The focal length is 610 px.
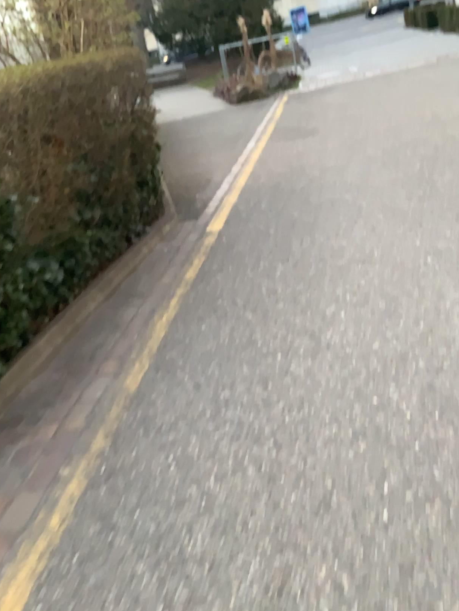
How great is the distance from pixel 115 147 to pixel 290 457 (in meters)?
2.97

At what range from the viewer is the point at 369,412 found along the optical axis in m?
2.34

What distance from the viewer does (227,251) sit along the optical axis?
4507mm

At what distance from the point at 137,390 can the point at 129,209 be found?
2.15 meters

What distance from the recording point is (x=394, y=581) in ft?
5.38

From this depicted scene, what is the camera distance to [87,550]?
203cm

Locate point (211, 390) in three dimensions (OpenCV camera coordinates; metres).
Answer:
(-0.08, 0.38, 2.76)

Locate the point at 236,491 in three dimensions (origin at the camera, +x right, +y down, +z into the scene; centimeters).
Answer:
(2, 64, 211)

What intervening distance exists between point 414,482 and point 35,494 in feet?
4.59

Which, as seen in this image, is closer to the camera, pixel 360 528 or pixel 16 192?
pixel 360 528

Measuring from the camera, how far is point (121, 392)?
2935 millimetres

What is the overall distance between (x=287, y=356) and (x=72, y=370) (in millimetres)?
1170

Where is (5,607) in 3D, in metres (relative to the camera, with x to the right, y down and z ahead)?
(-0.67, 0.91, 1.88)

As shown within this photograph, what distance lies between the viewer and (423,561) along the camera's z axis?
5.49ft

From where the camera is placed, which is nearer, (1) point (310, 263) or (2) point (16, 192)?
(2) point (16, 192)

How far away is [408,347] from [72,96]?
8.24ft

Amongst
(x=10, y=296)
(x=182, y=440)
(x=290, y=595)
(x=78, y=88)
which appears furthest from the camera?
(x=78, y=88)

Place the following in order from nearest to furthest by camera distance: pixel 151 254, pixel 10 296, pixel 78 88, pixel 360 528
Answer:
pixel 360 528 → pixel 10 296 → pixel 78 88 → pixel 151 254

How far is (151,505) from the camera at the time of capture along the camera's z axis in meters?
2.15

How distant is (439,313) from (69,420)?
1.80 meters

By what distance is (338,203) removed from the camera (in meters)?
4.92

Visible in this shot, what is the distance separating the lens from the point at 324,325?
10.1 ft
